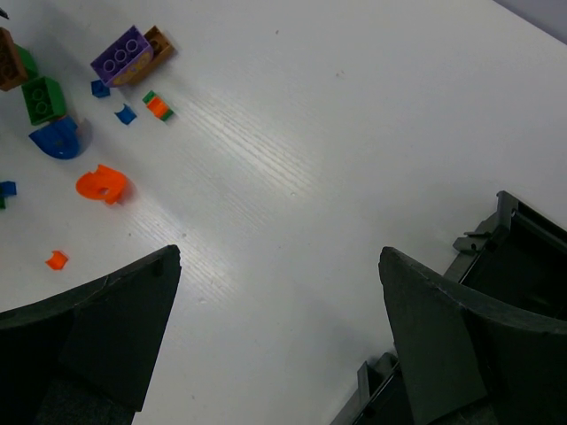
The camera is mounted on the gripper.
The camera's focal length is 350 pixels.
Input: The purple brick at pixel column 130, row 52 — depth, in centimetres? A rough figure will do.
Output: 36
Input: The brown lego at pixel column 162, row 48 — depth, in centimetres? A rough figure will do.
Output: 38
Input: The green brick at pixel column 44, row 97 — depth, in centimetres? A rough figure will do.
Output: 38
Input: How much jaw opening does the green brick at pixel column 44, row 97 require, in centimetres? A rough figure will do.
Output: 4
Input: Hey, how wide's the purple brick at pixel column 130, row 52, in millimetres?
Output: 38
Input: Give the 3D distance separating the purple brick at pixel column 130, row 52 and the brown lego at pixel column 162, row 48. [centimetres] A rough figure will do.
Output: 4
